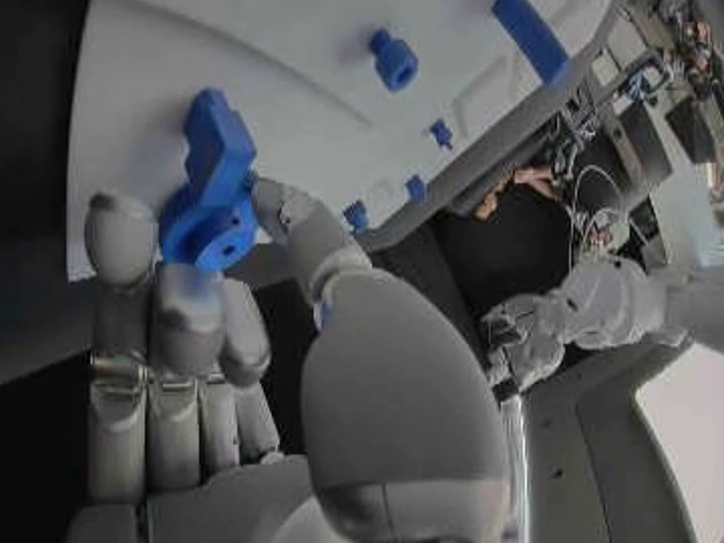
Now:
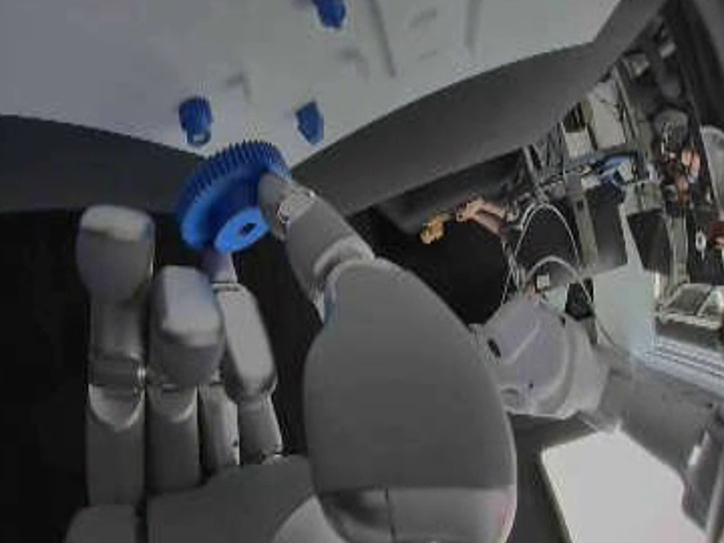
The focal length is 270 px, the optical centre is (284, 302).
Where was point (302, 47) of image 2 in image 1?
[418, 151]
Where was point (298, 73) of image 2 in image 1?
[412, 164]
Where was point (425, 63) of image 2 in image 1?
[484, 122]
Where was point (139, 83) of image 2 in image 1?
[330, 204]
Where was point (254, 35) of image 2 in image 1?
[397, 158]
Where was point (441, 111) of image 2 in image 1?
[491, 132]
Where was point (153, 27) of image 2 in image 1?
[351, 174]
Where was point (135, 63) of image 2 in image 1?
[333, 194]
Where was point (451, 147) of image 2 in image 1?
[498, 145]
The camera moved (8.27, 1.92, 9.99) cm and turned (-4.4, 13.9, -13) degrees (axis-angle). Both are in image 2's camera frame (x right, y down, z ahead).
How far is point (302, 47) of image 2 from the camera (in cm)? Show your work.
In image 1: (418, 151)
Lens distortion: too large to triangulate
Depth ≈ 13.6 cm
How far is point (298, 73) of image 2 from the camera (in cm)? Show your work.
In image 1: (412, 164)
Lens distortion: too large to triangulate
Depth ≈ 15.7 cm
